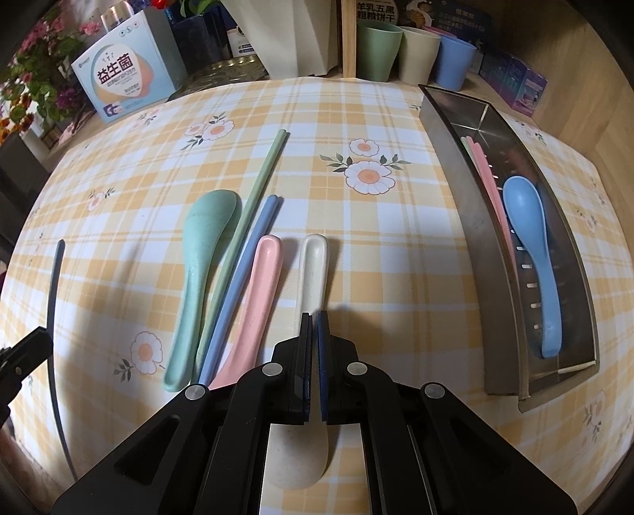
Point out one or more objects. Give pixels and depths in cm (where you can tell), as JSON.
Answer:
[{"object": "pink spoon", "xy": [258, 285], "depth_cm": 14.0}, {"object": "loose blue chopstick", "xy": [246, 269], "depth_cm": 14.9}, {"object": "printed box", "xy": [123, 79]}, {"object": "green spoon", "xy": [202, 254], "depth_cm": 14.4}, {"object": "white spoon", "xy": [313, 262], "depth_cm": 14.4}, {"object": "blue spoon", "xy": [531, 238]}]

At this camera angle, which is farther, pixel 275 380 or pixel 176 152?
pixel 176 152

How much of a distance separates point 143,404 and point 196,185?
178 millimetres

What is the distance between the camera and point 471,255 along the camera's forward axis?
0.469ft

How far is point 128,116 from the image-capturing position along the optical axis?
0.371 meters

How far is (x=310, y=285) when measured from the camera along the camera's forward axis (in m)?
0.140

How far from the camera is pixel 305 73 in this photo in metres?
0.300

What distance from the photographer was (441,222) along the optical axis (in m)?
0.158

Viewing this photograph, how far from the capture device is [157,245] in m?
0.165

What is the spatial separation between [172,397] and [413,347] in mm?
148

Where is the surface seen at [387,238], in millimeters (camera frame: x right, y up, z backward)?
(49, 16, -154)

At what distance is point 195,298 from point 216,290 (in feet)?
0.047

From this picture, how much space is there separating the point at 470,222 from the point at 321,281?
10.9cm

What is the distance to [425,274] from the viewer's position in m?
0.142

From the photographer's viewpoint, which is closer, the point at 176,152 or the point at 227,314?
the point at 227,314

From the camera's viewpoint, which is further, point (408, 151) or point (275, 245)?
point (408, 151)

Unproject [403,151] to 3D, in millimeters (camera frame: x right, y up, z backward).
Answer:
(81, 100, -192)

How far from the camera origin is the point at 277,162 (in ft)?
0.628
